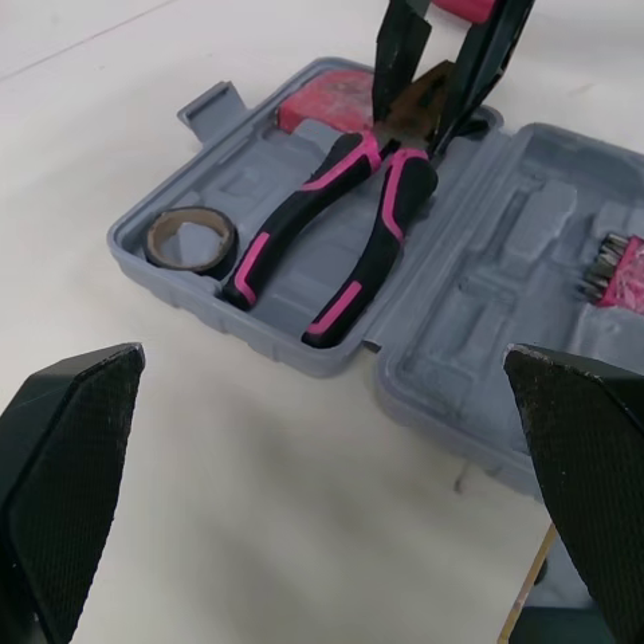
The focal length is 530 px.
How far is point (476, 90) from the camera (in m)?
0.244
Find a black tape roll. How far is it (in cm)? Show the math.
Pixel: (164, 228)
Edges: (149, 230), (237, 248)
Apparent size = √((237 - 149)² + (248 - 230)²) = 90 px
Physical size ≈ 4.1 cm
Depth = focal length · physical size / apparent size = 530 · 4.1 / 90 = 24.1 cm
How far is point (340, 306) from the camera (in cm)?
20.5
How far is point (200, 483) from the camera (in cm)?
17.8
